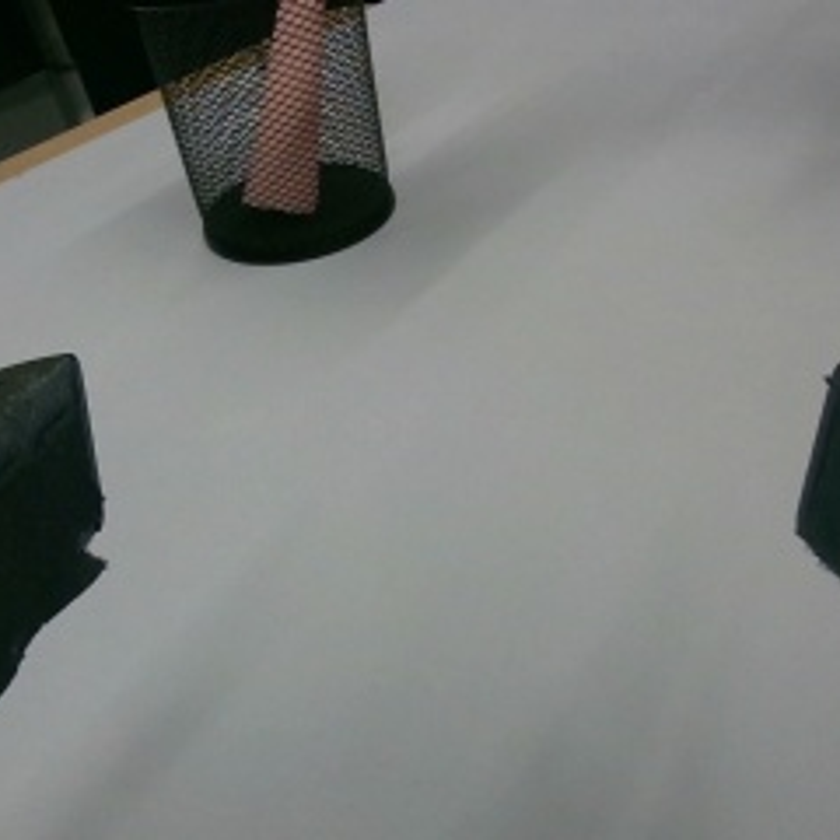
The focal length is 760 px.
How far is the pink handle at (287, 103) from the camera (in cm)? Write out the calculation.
Real size ≈ 2.0 cm
Opposite edges: (265, 101), (321, 108)
Size in the image = sqrt((321 - 265)^2 + (108 - 101)^2) = 56 px
Depth = focal length * real size / size in the image = 760 * 2.0 / 56 = 27.1 cm
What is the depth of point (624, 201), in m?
0.304
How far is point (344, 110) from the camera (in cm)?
28.4
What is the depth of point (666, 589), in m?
0.166
